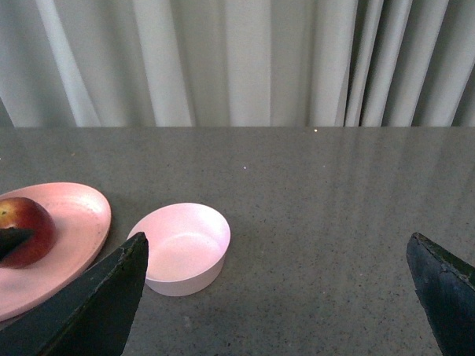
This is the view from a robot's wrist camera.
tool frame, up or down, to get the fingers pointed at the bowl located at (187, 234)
down

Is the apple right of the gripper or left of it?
left

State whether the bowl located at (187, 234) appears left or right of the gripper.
left

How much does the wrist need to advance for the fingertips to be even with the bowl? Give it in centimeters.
24.4 centimeters

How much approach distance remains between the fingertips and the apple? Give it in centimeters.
20.9 centimeters

